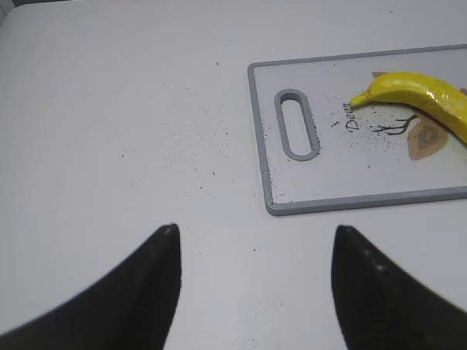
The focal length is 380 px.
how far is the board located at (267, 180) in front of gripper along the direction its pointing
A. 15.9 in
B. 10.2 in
B
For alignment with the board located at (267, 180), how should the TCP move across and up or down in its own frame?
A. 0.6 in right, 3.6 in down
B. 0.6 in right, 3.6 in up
A
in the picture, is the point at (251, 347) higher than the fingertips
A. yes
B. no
B
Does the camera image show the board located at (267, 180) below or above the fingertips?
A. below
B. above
B
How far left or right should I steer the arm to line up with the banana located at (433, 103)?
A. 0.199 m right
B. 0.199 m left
A
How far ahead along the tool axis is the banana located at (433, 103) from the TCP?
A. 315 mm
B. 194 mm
A
